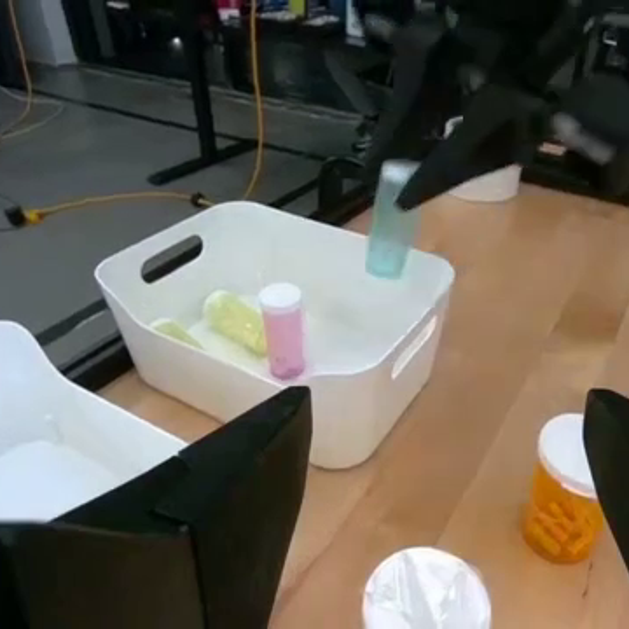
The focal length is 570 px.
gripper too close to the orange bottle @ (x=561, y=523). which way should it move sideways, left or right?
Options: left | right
left

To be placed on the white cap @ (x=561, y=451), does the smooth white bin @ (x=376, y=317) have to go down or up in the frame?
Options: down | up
down

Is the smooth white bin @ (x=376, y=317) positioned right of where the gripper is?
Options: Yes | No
No

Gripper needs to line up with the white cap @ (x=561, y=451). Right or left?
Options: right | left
right

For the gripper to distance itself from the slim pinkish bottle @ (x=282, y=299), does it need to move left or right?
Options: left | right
right

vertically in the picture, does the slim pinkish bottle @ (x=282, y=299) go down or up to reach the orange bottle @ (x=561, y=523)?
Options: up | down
down

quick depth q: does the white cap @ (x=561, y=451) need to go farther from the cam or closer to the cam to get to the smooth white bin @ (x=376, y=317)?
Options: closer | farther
farther

